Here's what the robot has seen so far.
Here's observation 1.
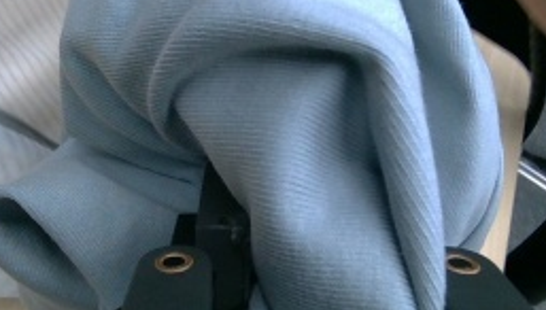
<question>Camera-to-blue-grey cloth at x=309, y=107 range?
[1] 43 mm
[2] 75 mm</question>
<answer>2</answer>
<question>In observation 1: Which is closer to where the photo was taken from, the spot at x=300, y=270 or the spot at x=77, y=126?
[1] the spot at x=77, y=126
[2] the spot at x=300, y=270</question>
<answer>2</answer>
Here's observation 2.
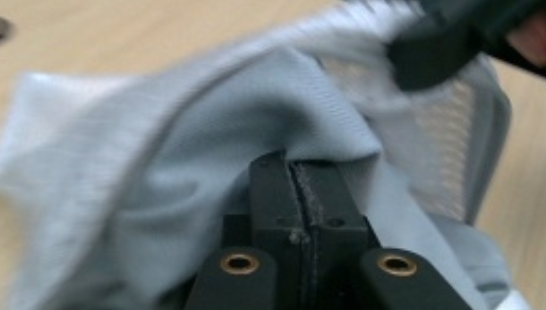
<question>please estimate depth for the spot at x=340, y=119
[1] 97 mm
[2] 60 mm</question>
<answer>1</answer>
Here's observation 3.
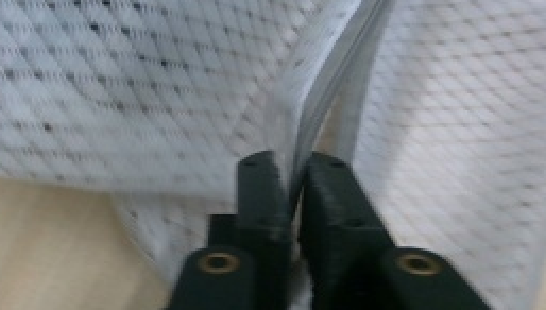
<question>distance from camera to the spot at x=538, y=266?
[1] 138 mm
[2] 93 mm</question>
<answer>1</answer>
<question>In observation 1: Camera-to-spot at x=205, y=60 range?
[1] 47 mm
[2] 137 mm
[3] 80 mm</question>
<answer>3</answer>
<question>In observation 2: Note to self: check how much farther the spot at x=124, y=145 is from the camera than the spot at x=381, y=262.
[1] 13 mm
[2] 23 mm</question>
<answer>2</answer>
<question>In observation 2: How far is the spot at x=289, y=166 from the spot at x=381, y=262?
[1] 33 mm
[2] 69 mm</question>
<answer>1</answer>
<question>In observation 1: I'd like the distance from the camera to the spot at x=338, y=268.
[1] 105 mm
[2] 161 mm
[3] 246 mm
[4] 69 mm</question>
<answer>4</answer>
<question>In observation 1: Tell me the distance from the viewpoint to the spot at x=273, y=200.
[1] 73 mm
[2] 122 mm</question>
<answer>1</answer>
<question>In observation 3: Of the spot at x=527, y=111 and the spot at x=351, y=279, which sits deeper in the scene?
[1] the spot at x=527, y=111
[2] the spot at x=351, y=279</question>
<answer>1</answer>
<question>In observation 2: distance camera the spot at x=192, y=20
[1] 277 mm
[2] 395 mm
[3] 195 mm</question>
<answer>2</answer>
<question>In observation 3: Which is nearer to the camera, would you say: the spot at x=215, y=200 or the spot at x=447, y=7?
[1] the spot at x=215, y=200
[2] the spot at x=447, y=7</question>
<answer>1</answer>
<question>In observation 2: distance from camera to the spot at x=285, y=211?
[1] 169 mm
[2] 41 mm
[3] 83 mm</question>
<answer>3</answer>
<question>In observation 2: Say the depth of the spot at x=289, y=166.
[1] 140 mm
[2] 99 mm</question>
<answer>2</answer>
